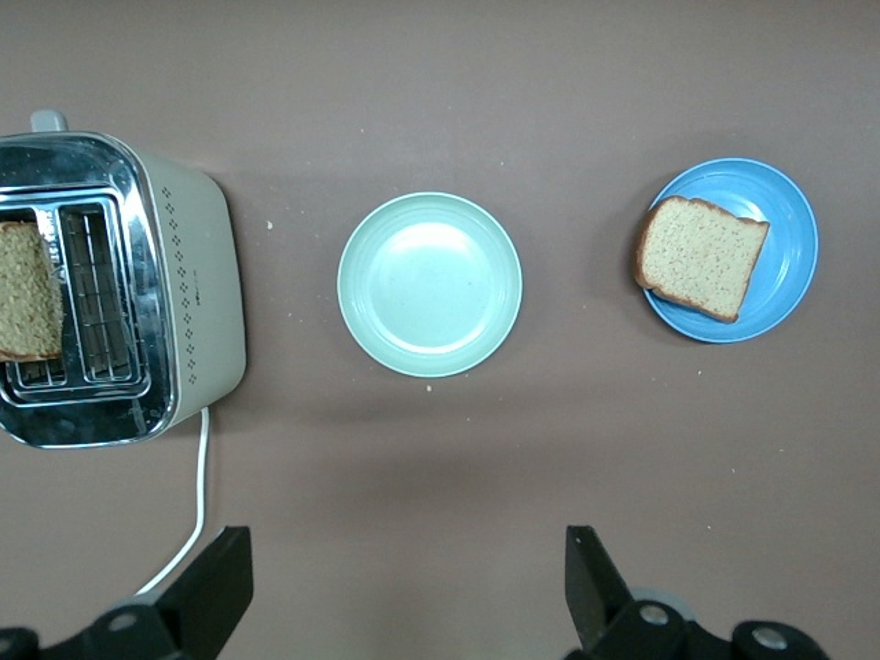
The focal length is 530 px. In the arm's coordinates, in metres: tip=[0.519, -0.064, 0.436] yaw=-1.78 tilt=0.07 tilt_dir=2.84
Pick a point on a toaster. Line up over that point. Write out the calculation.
Toaster: at (135, 227)
Going straight down, the gripper lands at: (437, 331)
Offset right in the image ≈ -0.226 m
Offset up in the image ≈ 0.111 m
Image right, in the arm's axes = (cos(yaw), sin(yaw)) = (cos(-1.78), sin(-1.78)) = (-0.208, -0.978)
Image up, in the arm's axes = (-sin(yaw), cos(yaw)) = (0.978, -0.208)
Move = offset right × image right + offset up × image up = -0.226 × (-0.208, -0.978) + 0.111 × (0.978, -0.208) = (0.156, 0.198) m
New position = tip + move = (0.519, -0.064) + (0.156, 0.198) = (0.675, 0.134) m
Length of the move = √(0.156² + 0.198²) = 0.252 m
Already lined up (within 0.02 m)? 0.252 ≥ 0.02, so no
